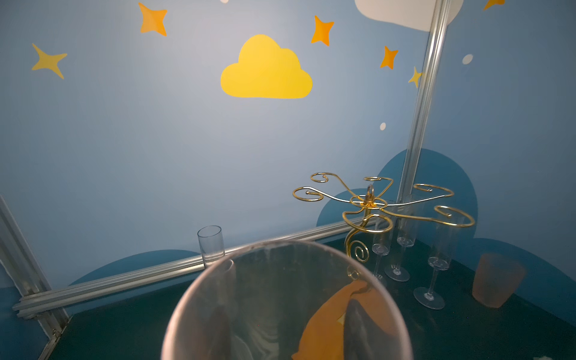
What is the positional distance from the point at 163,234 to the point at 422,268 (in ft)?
2.513

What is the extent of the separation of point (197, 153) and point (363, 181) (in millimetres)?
581

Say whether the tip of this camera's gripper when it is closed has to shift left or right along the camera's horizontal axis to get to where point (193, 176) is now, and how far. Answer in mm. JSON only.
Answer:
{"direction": "left", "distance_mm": 238}

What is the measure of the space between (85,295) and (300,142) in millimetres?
659

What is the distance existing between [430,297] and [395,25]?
71.7 cm

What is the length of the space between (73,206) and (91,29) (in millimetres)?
334

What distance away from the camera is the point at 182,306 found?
70 mm

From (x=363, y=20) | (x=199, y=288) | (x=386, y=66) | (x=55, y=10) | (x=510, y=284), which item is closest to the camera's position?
(x=199, y=288)

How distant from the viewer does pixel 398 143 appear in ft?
2.488

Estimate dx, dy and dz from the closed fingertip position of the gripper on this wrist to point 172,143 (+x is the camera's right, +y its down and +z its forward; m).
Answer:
(-0.267, -0.167, 0.384)

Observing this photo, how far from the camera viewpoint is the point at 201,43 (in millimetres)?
434

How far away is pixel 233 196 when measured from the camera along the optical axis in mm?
588

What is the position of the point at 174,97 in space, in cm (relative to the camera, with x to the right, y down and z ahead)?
(-24.4, -20.6, 44.9)

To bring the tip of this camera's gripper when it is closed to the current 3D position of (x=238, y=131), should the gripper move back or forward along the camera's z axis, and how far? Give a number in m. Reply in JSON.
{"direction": "forward", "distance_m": 0.436}

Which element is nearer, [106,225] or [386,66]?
[106,225]

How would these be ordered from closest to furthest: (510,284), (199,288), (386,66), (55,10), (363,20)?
(199,288)
(55,10)
(510,284)
(363,20)
(386,66)

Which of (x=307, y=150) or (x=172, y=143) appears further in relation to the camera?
(x=307, y=150)

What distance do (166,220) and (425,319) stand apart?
0.684 m

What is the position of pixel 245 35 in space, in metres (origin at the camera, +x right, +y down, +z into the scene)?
(-0.089, -0.343, 0.462)

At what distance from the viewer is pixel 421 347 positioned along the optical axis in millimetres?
421

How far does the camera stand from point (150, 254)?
21.87 inches

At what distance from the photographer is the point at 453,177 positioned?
686 mm

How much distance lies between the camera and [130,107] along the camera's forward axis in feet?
1.392

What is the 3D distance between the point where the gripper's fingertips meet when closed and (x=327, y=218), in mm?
688

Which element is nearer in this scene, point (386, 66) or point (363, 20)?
point (363, 20)

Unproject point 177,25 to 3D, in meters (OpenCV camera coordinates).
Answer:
(-0.215, -0.323, 0.408)

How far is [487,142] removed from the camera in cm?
59.1
